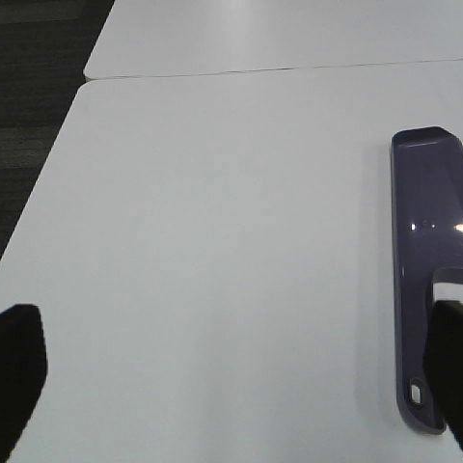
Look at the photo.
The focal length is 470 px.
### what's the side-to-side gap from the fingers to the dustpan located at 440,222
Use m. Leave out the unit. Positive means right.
0.206

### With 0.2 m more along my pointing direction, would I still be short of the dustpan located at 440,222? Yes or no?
yes

